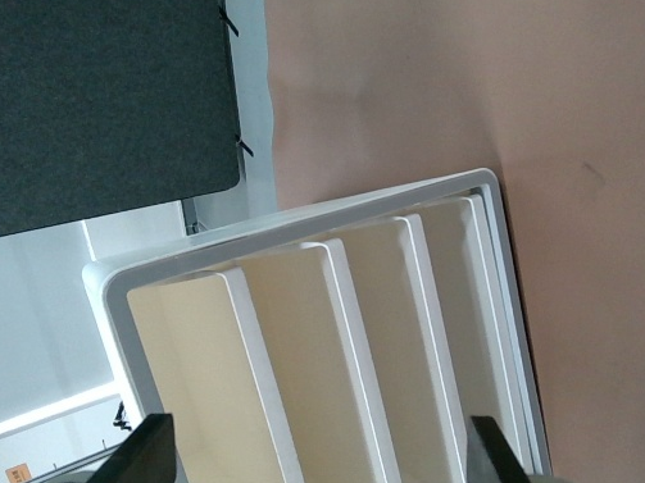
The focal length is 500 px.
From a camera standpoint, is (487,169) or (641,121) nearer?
(641,121)

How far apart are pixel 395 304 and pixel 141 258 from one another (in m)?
0.179

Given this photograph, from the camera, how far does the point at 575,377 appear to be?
368 millimetres

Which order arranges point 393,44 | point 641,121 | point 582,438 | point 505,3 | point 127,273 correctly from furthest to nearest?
point 393,44 → point 582,438 → point 505,3 → point 641,121 → point 127,273

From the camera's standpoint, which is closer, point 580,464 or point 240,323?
point 240,323

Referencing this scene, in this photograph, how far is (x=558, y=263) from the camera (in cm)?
35.8

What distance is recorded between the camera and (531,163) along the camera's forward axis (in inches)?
14.12

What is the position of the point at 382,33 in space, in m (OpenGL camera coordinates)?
(0.058, 0.197, -0.474)

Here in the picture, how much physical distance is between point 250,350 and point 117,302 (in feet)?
0.260

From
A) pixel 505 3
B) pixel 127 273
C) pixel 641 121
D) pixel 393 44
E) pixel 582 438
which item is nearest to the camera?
pixel 127 273

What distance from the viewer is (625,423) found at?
0.337 meters

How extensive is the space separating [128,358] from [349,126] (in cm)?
38.0

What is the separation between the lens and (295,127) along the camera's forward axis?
2.214ft

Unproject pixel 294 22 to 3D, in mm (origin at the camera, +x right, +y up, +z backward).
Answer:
(-34, 267, -614)

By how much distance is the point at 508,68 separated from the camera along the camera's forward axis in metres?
0.358

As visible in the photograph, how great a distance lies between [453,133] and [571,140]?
114 mm

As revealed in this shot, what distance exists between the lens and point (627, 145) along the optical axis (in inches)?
11.56

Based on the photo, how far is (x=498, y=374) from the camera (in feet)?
1.334

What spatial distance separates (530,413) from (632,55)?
0.280 meters

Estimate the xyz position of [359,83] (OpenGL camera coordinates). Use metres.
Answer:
(0.040, 0.166, -0.526)

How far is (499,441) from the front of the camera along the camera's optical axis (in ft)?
0.421

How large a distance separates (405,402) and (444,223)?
14.1 cm

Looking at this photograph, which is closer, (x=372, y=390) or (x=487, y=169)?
(x=372, y=390)
